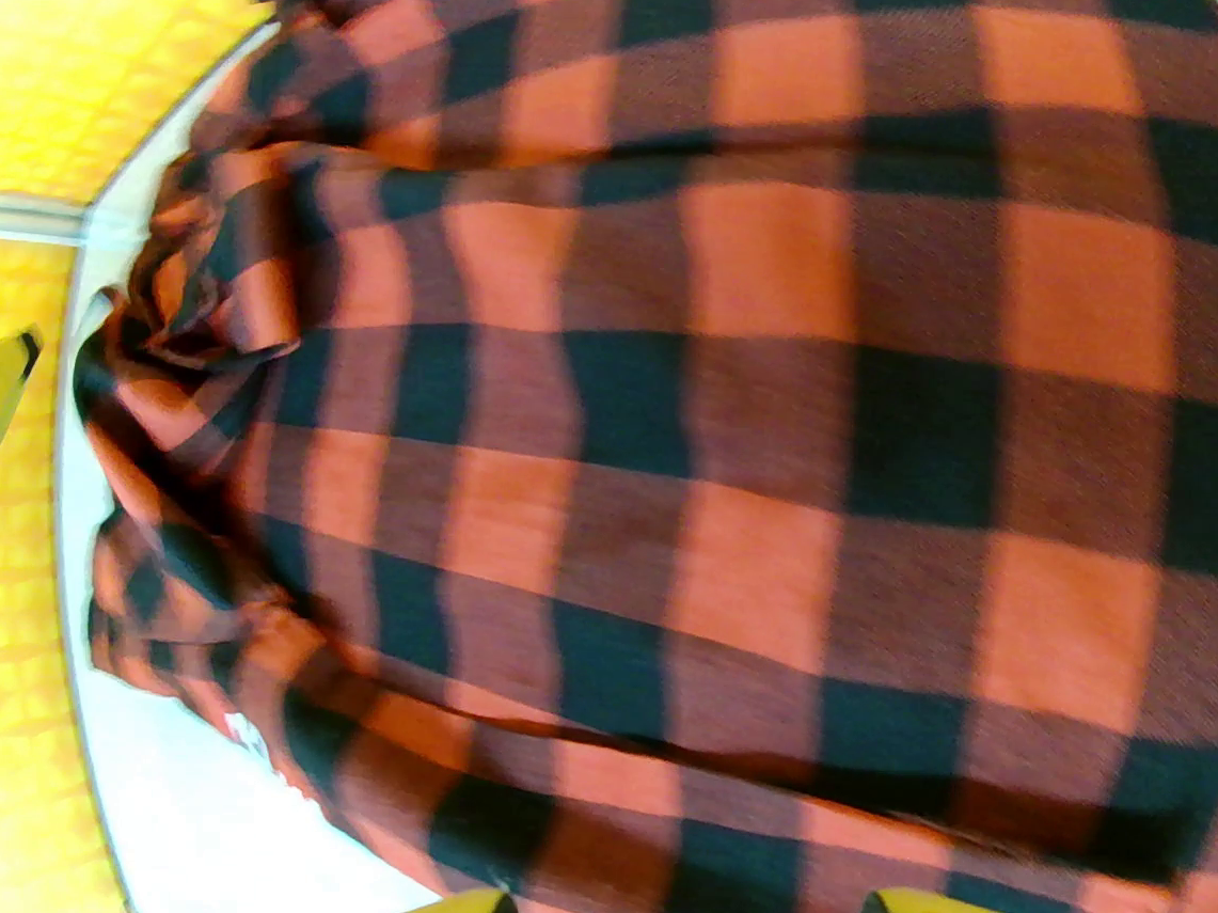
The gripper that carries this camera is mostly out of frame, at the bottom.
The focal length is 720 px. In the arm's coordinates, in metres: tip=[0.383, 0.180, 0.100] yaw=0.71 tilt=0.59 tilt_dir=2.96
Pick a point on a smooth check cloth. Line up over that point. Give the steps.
Smooth check cloth: pixel (728, 441)
Spot straight below the gripper: (811, 723)
Gap right in the picture ≈ -0.022 m
Gap up in the picture ≈ 0.071 m
Picture right, in the arm's axes = (cos(yaw), sin(yaw)) = (cos(0.71), sin(0.71)) = (0.758, 0.652)
Picture up, in the arm's axes = (-sin(yaw), cos(yaw)) = (-0.652, 0.758)
Move = gap right × picture right + gap up × picture up = -0.022 × (0.758, 0.652) + 0.071 × (-0.652, 0.758) = (-0.063, 0.039) m
Target = tip + move = (0.383, 0.180) + (-0.063, 0.039) = (0.320, 0.219) m
Length of the move = √((-0.063)² + 0.039²) = 0.074 m
Lined up before the move (within 0.02 m)? 0.074 ≥ 0.02, so no
